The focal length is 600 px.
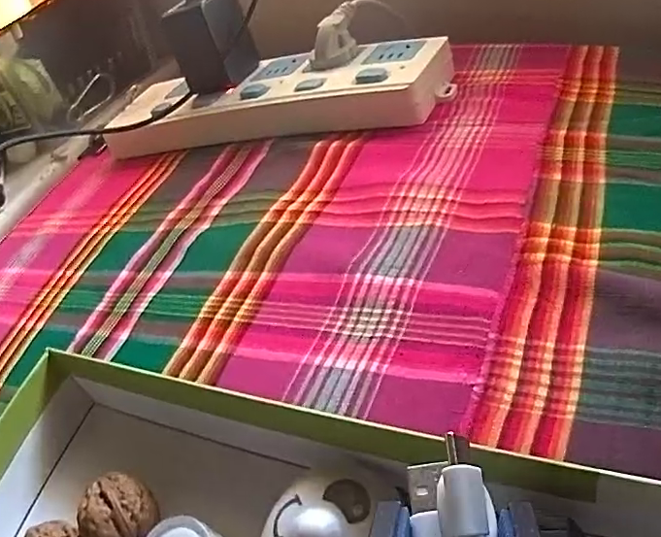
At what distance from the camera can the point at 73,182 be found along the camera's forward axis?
0.446 metres

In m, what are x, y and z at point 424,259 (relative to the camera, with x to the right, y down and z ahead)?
(0.037, -0.004, 0.233)

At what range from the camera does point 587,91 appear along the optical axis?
30.4cm

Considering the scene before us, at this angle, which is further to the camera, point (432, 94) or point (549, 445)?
point (432, 94)

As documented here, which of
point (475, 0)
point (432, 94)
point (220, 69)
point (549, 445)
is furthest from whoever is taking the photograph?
point (475, 0)

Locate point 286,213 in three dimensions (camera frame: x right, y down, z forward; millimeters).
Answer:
(-22, -27, 291)

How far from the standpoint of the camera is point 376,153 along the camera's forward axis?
0.307m

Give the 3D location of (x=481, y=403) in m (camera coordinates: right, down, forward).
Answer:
(0.046, 0.041, 0.176)

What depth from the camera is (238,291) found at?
256 millimetres

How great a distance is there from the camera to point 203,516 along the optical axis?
0.177m

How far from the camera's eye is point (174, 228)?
12.63 inches

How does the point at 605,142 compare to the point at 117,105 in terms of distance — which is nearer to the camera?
the point at 605,142

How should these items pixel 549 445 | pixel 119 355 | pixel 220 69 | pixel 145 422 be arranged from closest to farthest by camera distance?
1. pixel 549 445
2. pixel 145 422
3. pixel 119 355
4. pixel 220 69

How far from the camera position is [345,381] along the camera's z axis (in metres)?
0.201

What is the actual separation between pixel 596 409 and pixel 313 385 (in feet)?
0.311

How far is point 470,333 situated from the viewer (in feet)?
0.653

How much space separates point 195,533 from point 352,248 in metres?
0.137

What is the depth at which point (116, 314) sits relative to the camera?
0.280 meters

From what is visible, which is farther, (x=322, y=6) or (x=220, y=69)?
(x=322, y=6)

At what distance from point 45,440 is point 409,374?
14.6 centimetres

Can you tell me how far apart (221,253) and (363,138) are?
0.339ft

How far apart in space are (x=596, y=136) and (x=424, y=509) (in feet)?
0.732

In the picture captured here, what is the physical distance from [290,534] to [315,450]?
0.030m
